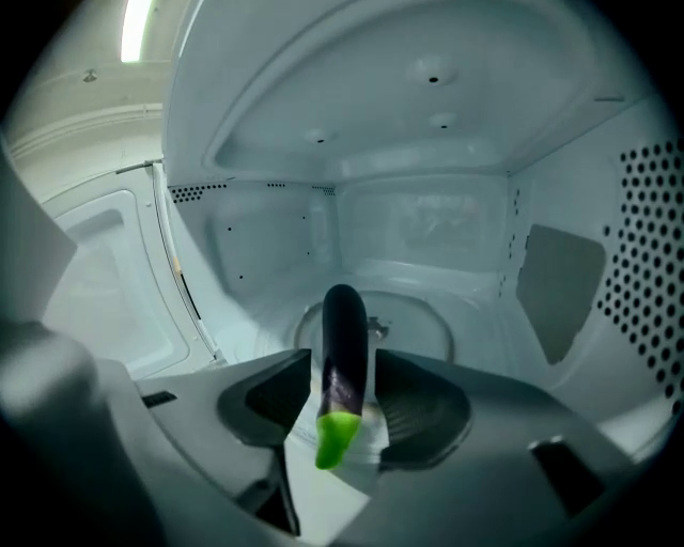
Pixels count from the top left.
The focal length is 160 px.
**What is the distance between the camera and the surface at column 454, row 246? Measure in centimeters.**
21.7

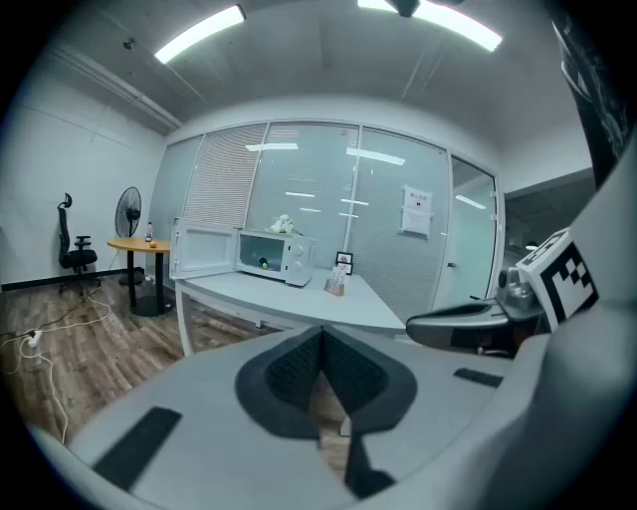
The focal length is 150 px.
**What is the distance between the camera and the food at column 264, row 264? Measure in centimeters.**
79.0

